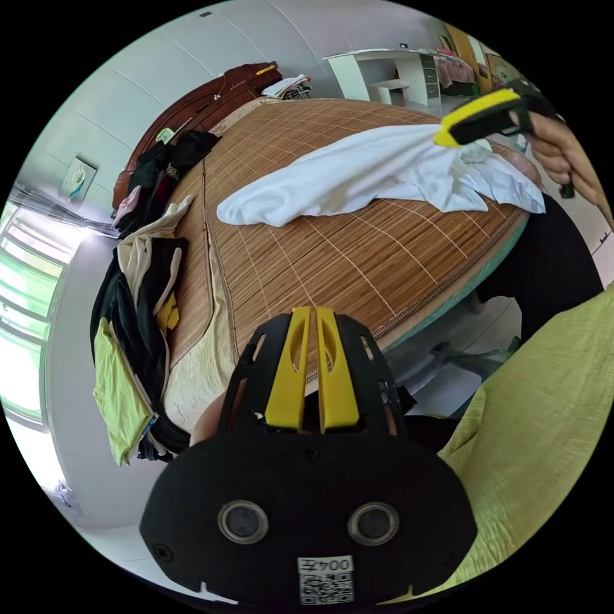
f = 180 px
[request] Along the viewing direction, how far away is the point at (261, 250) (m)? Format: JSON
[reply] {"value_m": 0.321}
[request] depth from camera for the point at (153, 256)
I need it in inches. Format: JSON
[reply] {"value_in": 17.4}
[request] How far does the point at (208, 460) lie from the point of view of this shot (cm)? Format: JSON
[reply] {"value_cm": 4.0}
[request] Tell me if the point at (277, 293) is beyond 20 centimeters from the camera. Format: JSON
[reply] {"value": true}
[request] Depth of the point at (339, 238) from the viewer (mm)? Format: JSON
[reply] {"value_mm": 246}
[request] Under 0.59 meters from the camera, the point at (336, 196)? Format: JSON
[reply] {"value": true}
